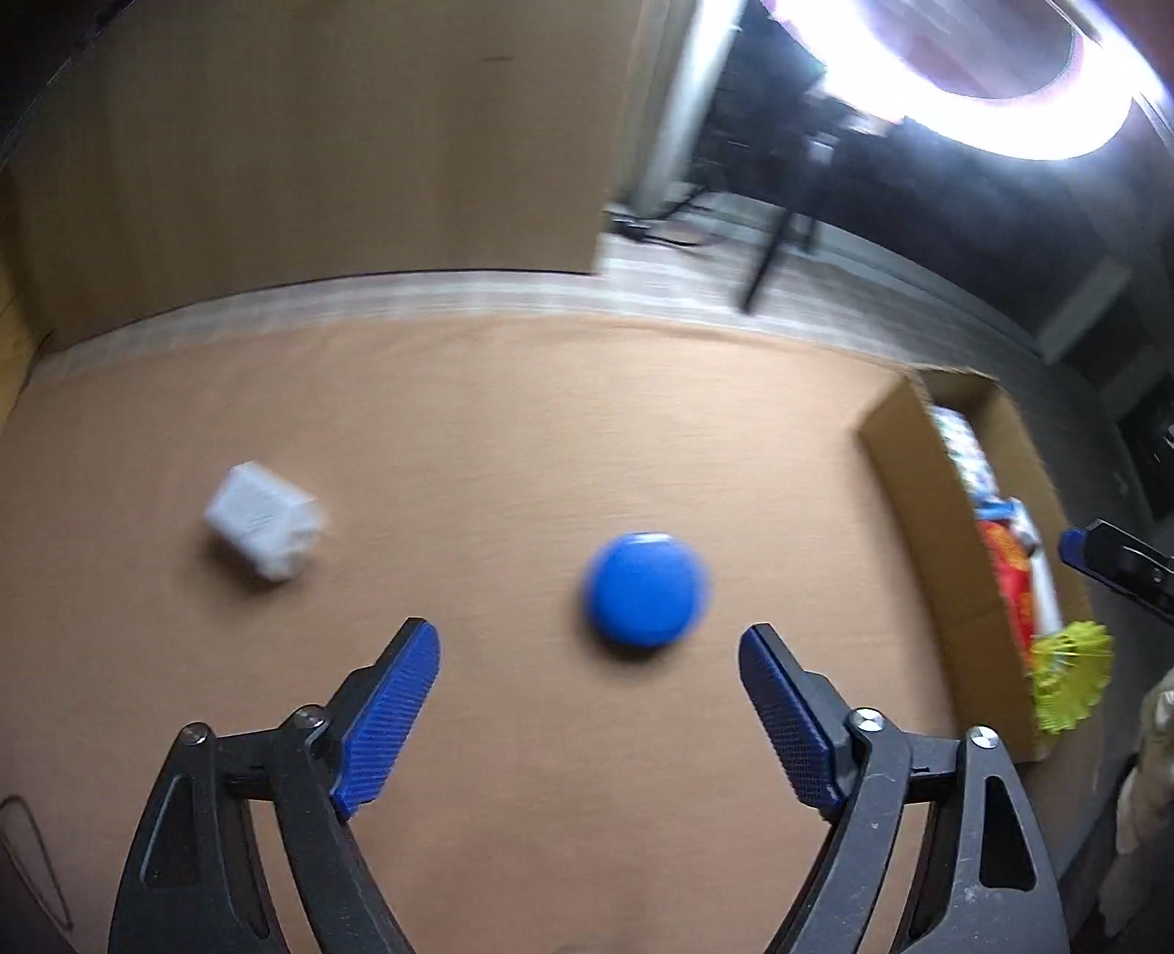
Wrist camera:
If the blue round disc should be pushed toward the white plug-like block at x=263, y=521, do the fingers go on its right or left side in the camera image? Right.
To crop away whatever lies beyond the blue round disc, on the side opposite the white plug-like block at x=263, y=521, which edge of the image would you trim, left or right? Right.
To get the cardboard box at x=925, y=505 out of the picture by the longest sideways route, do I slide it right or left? Left.
